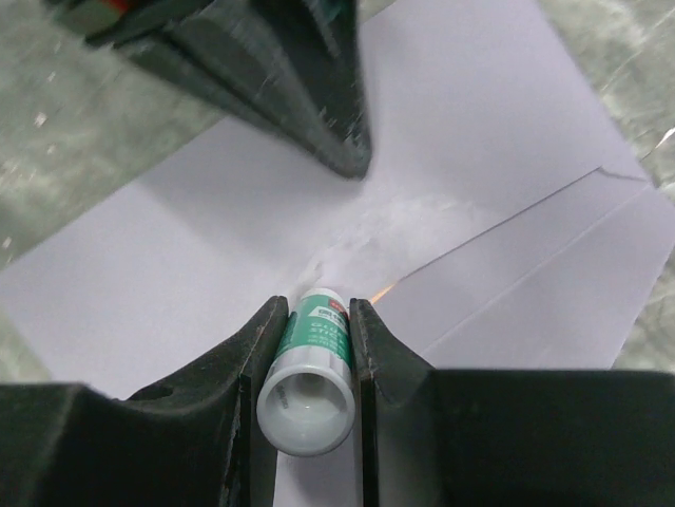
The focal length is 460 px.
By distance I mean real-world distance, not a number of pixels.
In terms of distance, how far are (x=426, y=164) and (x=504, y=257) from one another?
45 mm

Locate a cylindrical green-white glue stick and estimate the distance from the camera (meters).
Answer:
[309, 372], 0.099 meters

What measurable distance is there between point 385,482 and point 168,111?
145 mm

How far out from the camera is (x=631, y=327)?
0.17m

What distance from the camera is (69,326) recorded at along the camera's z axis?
160 mm

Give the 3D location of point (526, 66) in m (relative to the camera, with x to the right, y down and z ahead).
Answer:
(0.071, -0.070, 0.170)

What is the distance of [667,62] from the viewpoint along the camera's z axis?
174 mm

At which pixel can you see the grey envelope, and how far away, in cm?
(474, 137), 16.9 cm

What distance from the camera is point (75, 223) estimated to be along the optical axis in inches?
6.30

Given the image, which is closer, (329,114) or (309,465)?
(329,114)

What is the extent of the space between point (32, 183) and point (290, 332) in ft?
0.36

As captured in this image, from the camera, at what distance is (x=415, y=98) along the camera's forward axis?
167 mm

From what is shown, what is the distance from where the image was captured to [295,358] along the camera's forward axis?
10.3cm

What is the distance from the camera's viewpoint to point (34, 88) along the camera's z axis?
0.16 meters

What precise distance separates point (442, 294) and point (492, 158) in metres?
0.05

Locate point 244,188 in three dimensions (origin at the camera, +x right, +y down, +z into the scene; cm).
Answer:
(-3.3, -2.3, 16.3)

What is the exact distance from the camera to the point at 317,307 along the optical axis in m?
0.13

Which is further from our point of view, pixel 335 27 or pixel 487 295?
pixel 487 295

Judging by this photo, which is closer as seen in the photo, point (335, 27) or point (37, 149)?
point (335, 27)
